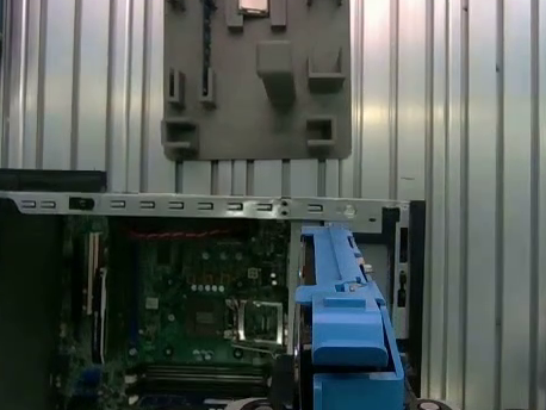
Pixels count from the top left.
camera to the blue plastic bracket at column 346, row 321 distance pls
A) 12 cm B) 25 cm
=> A
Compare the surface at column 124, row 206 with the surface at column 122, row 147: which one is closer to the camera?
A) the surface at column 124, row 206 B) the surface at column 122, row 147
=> A
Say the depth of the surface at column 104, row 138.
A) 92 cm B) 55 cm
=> B
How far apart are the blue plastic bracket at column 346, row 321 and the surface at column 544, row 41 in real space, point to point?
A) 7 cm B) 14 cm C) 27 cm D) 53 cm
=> D
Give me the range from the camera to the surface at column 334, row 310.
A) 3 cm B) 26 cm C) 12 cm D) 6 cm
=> C
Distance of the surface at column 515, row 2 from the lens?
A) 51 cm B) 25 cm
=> A
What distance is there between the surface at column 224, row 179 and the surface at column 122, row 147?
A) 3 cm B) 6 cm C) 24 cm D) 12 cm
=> D
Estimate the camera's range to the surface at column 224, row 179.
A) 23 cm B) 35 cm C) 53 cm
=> C
